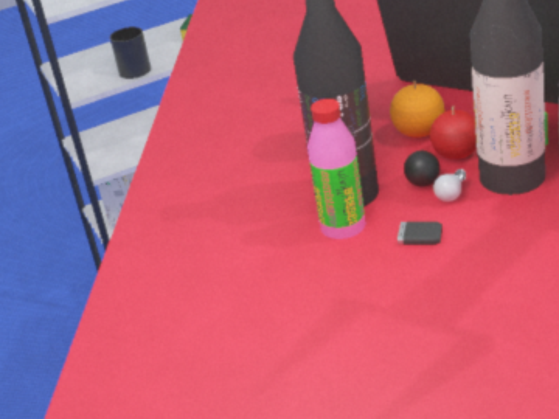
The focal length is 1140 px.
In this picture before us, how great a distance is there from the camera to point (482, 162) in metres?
1.289

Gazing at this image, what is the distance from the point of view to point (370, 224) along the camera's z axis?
4.205 feet

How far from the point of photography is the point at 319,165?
1.219m

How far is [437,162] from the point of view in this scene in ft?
4.293

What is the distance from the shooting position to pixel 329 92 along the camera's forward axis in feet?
4.012

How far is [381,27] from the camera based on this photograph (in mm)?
1694
